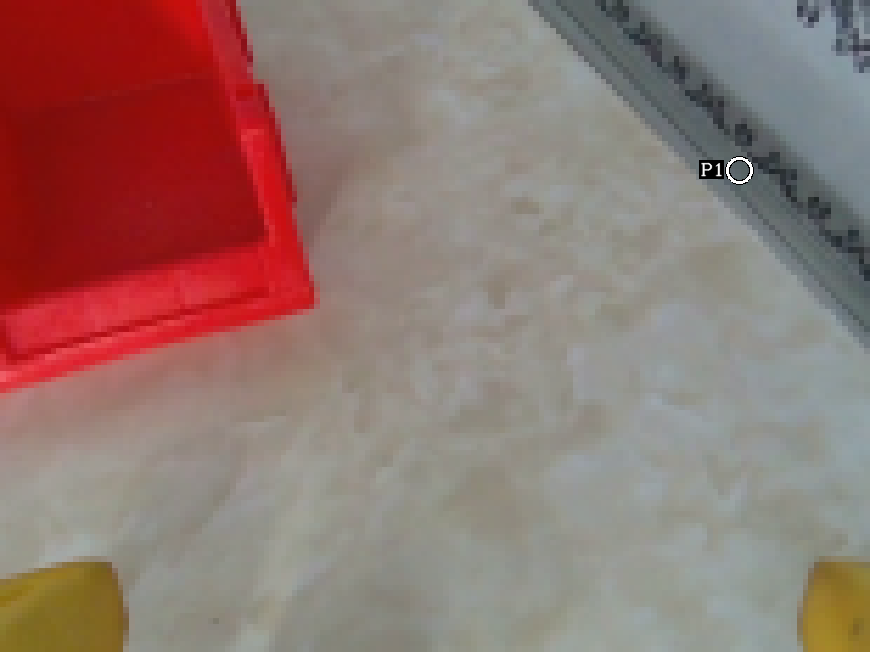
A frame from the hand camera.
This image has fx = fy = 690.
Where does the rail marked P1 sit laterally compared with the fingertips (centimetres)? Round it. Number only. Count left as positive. -15
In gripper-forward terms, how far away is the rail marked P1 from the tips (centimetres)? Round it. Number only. 30
